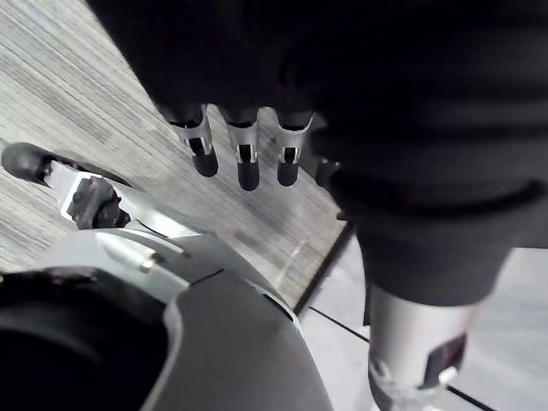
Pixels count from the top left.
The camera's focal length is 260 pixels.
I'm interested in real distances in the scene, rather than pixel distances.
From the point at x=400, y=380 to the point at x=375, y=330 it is 1.7 centimeters.
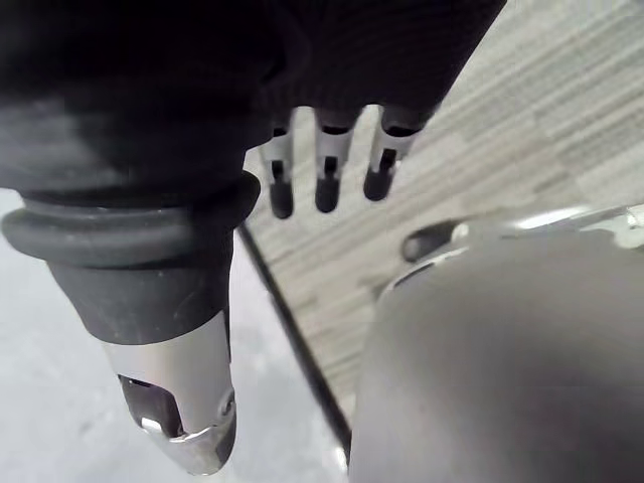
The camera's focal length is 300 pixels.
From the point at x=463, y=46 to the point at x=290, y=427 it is 54.5 centimeters.
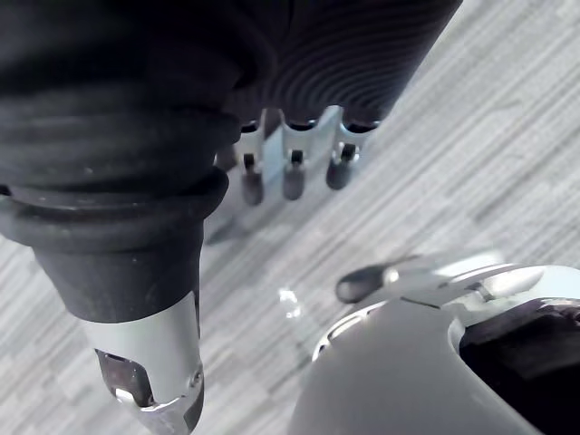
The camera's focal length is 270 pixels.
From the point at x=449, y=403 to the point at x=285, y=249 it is 45.7 centimeters.
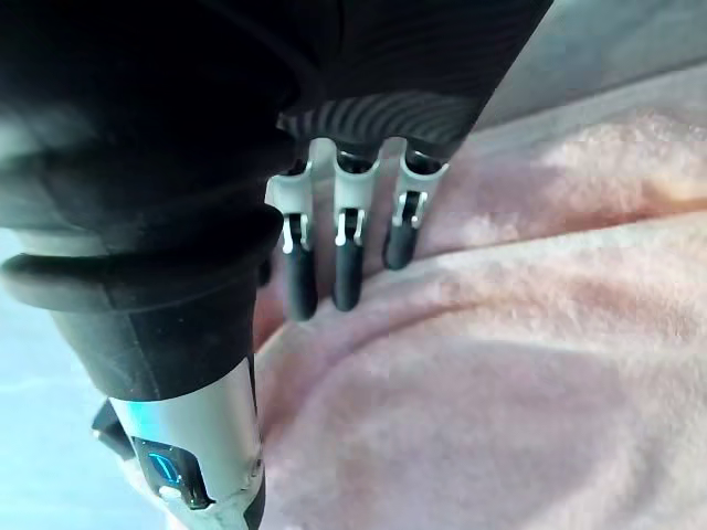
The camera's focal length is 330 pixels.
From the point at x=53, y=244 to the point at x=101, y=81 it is 2.7 centimeters.
